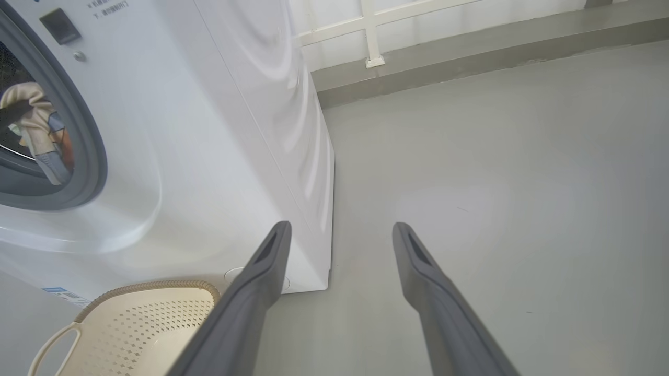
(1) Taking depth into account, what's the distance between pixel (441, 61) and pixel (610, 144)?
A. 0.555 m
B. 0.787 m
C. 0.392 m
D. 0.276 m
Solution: A
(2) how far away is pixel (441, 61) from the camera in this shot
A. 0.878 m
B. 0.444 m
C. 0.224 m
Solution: A
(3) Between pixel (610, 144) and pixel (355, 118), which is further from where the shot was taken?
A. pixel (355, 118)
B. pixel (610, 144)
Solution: A
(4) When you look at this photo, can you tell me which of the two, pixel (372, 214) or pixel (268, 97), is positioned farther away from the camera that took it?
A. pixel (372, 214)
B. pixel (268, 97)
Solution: A
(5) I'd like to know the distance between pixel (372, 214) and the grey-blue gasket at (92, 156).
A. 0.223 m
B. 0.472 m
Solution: B
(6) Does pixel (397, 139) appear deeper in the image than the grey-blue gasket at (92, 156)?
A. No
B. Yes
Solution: B
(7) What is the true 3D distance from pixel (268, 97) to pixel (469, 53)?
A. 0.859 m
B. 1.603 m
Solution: A
